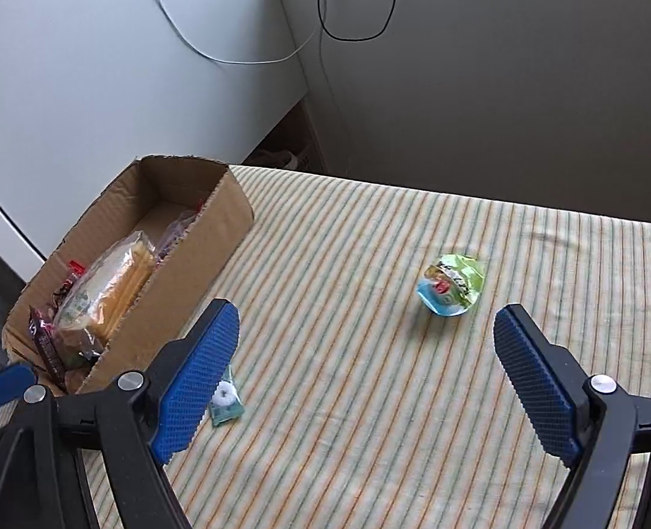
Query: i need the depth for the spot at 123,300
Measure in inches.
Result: 10.5 inches.
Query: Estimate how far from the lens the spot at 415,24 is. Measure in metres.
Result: 0.514 metres.
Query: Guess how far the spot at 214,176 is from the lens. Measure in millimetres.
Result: 324 millimetres.
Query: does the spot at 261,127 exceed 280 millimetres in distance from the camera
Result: Yep.
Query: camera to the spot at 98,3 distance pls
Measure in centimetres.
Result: 32.1 centimetres.
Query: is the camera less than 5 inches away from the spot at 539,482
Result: Nope.
